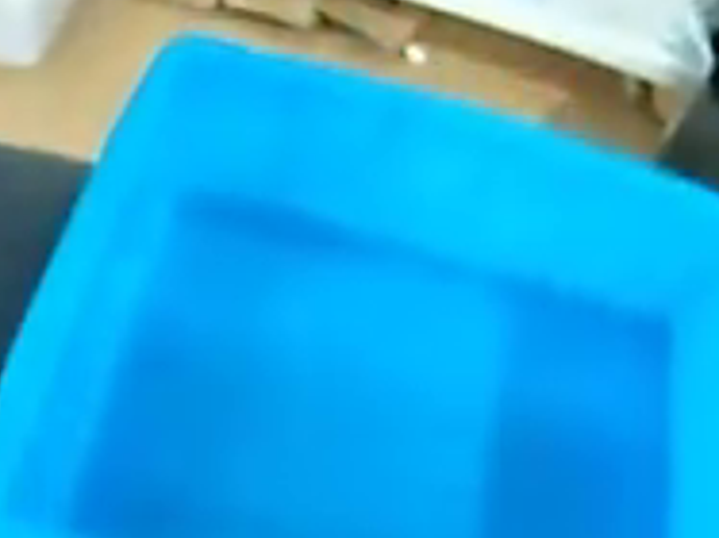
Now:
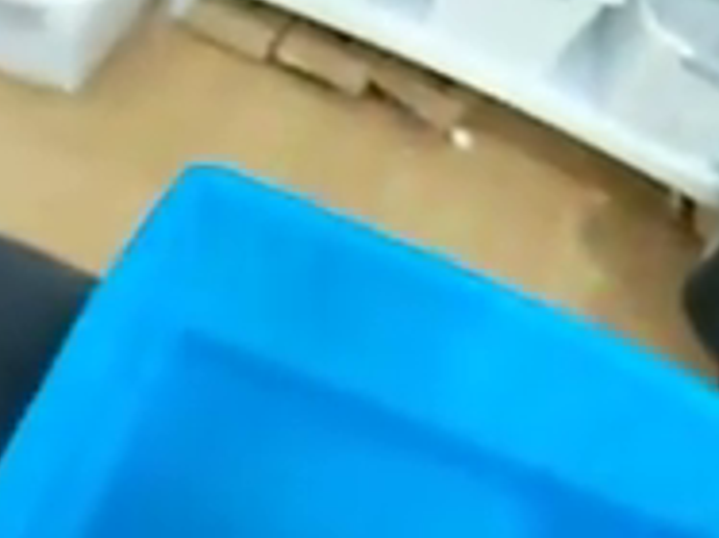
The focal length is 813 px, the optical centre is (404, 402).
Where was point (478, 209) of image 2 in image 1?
hidden
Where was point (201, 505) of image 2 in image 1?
[214, 337]
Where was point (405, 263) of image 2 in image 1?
[359, 97]
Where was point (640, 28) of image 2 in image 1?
out of view
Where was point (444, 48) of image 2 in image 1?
out of view
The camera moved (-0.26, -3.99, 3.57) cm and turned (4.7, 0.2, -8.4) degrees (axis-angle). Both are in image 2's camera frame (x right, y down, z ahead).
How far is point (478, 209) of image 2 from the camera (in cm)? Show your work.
Match in image 1: hidden, so can't triangulate
Depth by eye ≈ 132.3 cm
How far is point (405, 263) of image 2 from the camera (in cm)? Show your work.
Match in image 1: (359, 97)
Lens distortion: too large to triangulate
Depth by eye ≈ 21.2 cm
